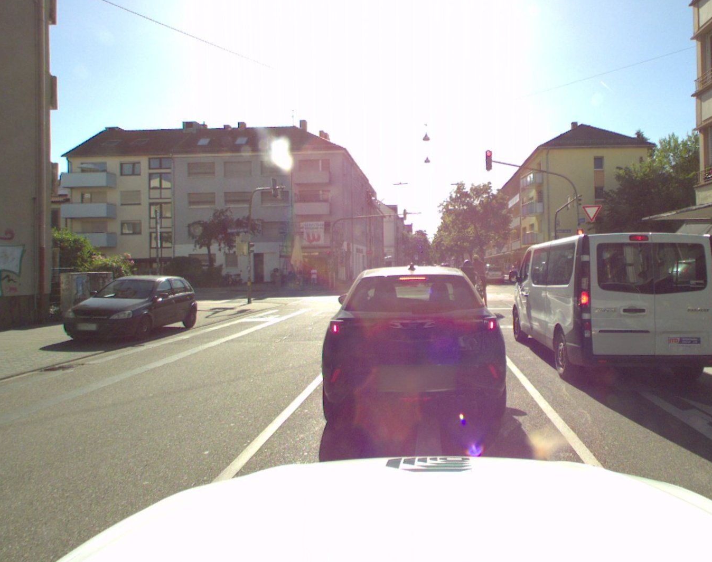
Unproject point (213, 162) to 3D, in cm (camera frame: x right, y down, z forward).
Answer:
(-1278, -1097, 4929)

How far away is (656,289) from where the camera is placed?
5.77m

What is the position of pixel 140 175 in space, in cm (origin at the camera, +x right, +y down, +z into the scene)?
(-1954, -973, 5041)

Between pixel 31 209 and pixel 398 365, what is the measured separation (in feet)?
47.4

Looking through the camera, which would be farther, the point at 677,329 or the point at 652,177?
the point at 652,177

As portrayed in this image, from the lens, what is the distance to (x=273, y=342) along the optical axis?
11.0 meters

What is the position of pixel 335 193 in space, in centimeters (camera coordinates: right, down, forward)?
(-160, -799, 4760)

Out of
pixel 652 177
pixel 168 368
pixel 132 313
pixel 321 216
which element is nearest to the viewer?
pixel 168 368

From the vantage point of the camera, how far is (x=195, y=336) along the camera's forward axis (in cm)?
1291

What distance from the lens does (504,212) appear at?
5791 cm

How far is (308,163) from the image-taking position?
158ft

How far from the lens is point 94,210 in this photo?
162 feet

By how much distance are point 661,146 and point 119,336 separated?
159 ft

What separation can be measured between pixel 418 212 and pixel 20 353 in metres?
31.6

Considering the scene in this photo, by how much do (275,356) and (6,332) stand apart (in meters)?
8.67

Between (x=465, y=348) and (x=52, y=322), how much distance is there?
15.2m

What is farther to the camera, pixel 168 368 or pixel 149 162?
pixel 149 162

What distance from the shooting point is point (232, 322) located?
631 inches

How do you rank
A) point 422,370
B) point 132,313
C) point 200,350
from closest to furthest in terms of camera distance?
point 422,370, point 200,350, point 132,313

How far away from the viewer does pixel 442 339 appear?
15.0 feet

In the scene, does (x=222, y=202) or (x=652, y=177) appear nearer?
(x=652, y=177)

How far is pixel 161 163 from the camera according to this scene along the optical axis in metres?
53.0

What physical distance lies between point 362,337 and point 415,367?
1.81ft
